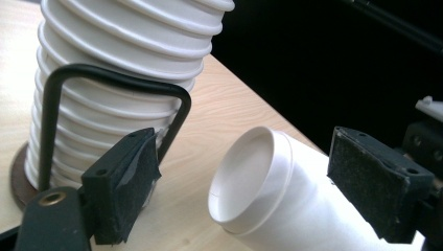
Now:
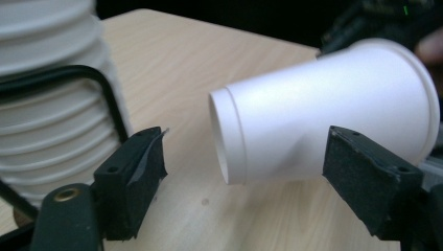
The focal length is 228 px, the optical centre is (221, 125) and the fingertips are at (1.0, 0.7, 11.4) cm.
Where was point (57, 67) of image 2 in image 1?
[168, 83]
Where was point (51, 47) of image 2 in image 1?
[173, 67]
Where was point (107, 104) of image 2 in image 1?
[172, 120]
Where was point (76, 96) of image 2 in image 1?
[159, 107]
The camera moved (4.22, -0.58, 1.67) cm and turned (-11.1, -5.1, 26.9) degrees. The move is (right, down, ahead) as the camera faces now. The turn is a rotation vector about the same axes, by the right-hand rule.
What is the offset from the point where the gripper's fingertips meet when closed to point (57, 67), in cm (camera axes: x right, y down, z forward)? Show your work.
Match in image 1: (168, 83)
Lens distortion: small
Without the rotation = (168, 83) rotated by (11.1, 5.1, -26.9) degrees = (163, 63)
Shift in x = 163 − 57 = 106 px
Pixels from centre = 163 − 221 = -58 px
Depth = (focal length × move right − pixels from centre × move ahead) / shift = (228 × 4.22 − (-58) × 1.67) / 106 = (962.16 − (-96.86)) / 106 = 1059.02 / 106 = 10.0 cm
Right of the camera = (x − centre x) × depth / focal length = (57 − 221) × 10.0 / 228 = -7.2 cm
Down from the camera = (y − centre y) × depth / focal length = (67 − 125) × 10.0 / 228 = -2.5 cm
Offset = (right, down, depth) − fingertips = (-7.2, -2.5, 10.0) − (1.0, 0.7, 11.4) = (-8.2, -3.2, -1.4) cm
Would the fingertips close on that exact spot? no
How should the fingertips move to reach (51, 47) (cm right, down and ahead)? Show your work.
Match in image 1: (173, 67)
Lens distortion: small
Without the rotation = (173, 67) rotated by (11.1, 5.1, -26.9) degrees = (159, 46)
Shift in x = 159 − 51 = 108 px
Pixels from centre = 159 − 221 = -62 px
Depth = (focal length × move right − pixels from centre × move ahead) / shift = (228 × 4.22 − (-62) × 1.67) / 108 = (962.16 − (-103.54)) / 108 = 1065.7 / 108 = 9.9 cm
Right of the camera = (x − centre x) × depth / focal length = (51 − 221) × 9.9 / 228 = -7.4 cm
Down from the camera = (y − centre y) × depth / focal length = (47 − 125) × 9.9 / 228 = -3.4 cm
Offset = (right, down, depth) − fingertips = (-7.4, -3.4, 9.9) − (1.0, 0.7, 11.4) = (-8.4, -4.1, -1.5) cm
Would the fingertips close on that exact spot? no
